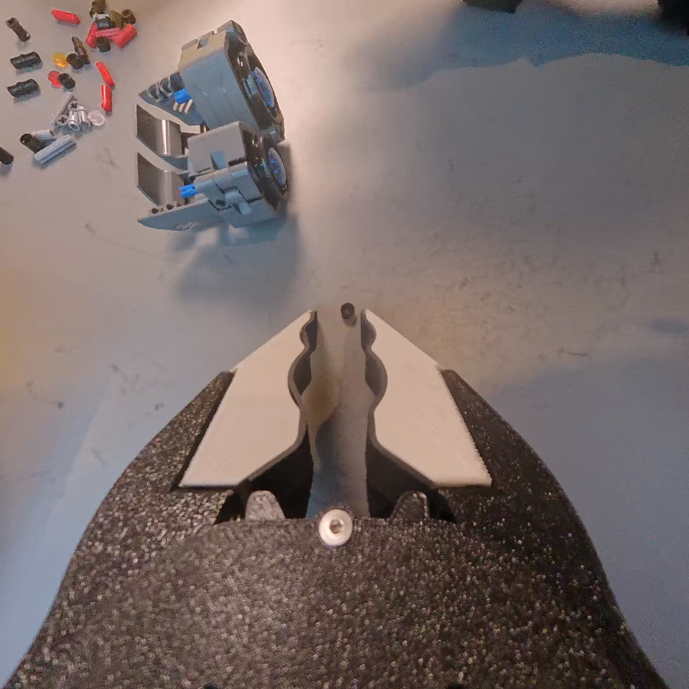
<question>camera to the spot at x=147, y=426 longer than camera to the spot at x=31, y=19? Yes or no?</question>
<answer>No</answer>
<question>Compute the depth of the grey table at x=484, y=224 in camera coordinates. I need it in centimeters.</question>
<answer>16.4 cm</answer>
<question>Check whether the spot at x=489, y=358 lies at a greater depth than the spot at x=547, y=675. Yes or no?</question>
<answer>Yes</answer>
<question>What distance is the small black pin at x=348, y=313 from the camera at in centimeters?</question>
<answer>15.3 cm</answer>
